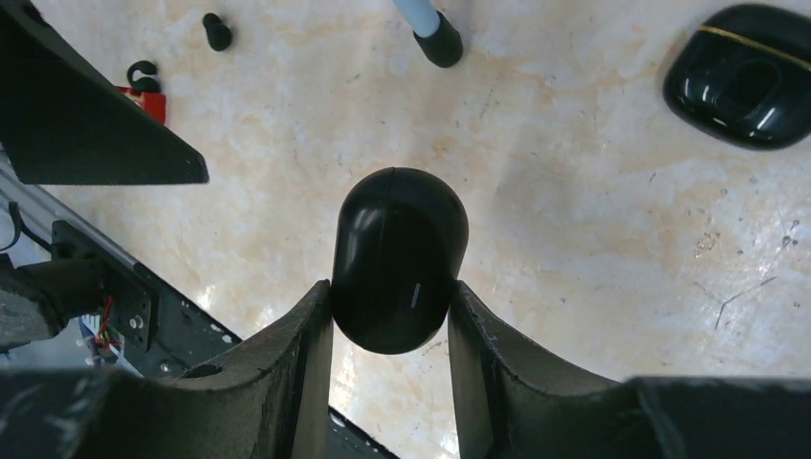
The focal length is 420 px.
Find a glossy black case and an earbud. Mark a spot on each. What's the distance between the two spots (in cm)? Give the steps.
Glossy black case: pixel (738, 76), depth ≈ 14.7 cm
Earbud: pixel (144, 85), depth ≈ 34.2 cm
Offset across the image ≈ 34.4 cm
Depth offset = 34.2 - 14.7 = 19.5 cm
Straight-line distance = √(offset across the image² + depth offset²) = √(34.4² + 19.5²) = 39.5 cm
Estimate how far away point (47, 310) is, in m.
0.385
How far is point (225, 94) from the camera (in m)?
0.313
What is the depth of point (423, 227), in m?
0.114
